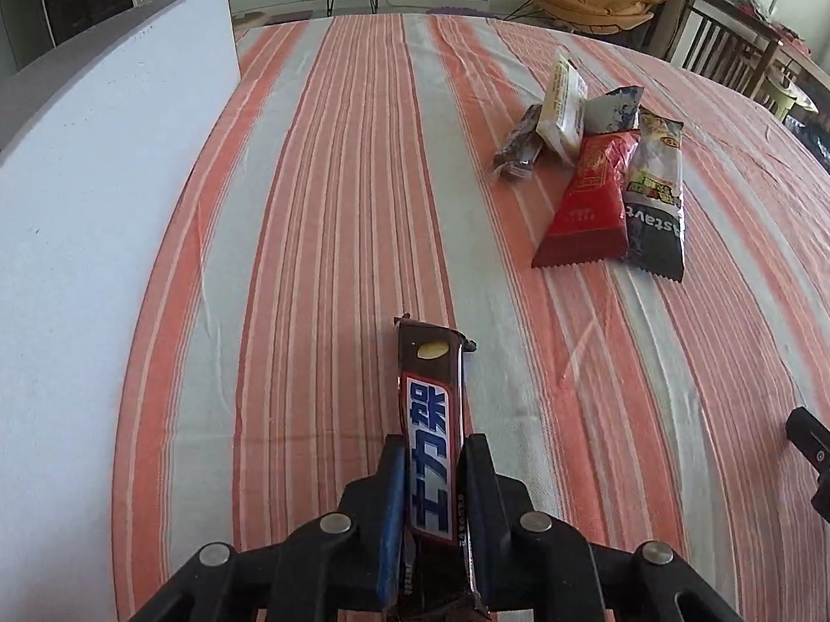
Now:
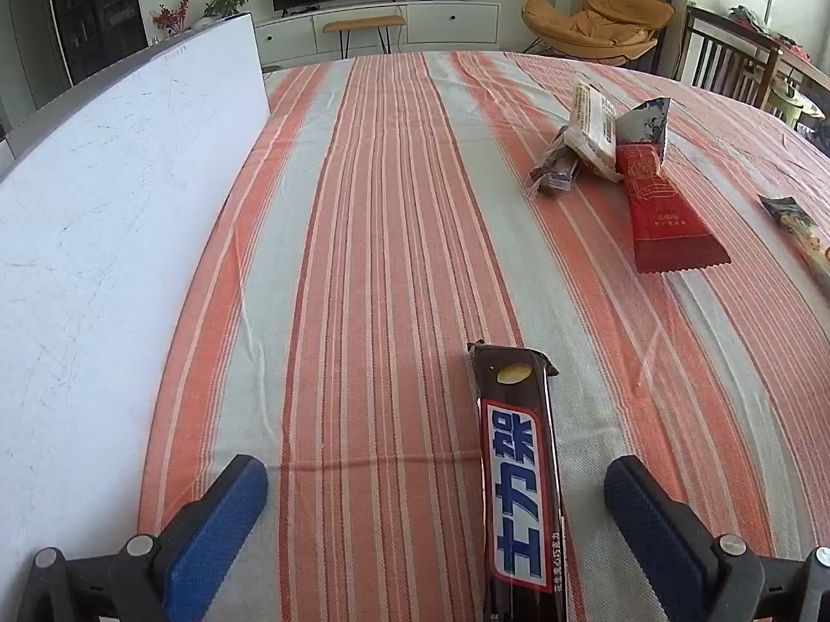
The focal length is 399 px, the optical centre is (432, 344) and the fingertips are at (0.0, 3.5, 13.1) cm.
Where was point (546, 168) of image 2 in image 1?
[509, 154]
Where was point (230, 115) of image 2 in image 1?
[196, 91]
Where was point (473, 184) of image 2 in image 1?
[429, 163]
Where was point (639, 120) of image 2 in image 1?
[609, 106]
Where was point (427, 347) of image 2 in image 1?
[367, 326]
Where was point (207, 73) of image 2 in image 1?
[172, 49]
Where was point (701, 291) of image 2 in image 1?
[645, 286]
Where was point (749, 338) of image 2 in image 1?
[688, 336]
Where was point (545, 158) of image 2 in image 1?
[509, 143]
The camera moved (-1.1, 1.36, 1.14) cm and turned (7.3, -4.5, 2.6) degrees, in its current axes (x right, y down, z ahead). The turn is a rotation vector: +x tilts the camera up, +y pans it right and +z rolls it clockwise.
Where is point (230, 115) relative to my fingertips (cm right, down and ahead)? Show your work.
Match in image 1: (196, 91)
Lens distortion: too large to triangulate
Estimated depth: about 19.4 cm
Right of the camera: about -12.6 cm
Down from the camera: about -14.3 cm
From the fingertips = (right, down, depth) - fingertips = (-12.6, -14.3, 19.4) - (0.0, 3.5, 13.1) = (-12.6, -17.8, 6.3) cm
Between the fingers? no
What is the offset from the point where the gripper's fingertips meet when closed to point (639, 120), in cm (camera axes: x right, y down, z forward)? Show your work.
Match in image 1: (609, 106)
Lens distortion: significant, but it mostly cancels in the depth
Corrected for the turn = (609, 106) rotated by (-7.3, 4.5, -2.6) degrees = (625, 155)
Parallax in y = 155 - 120 = 35 px
Pixels from centre = 155 - 344 = -189 px
Depth = (focal length * move down - pixels from centre * move ahead) / parallax = (399 * 1.36 - (-189) * 1.14) / 35 = (542.64 - (-215.46)) / 35 = 758.1 / 35 = 21.7 cm
Right of the camera: about 14.3 cm
Down from the camera: about -15.6 cm
From the fingertips = (right, down, depth) - fingertips = (14.3, -15.6, 21.7) - (0.0, 3.5, 13.1) = (14.3, -19.1, 8.6) cm
Between the fingers? no
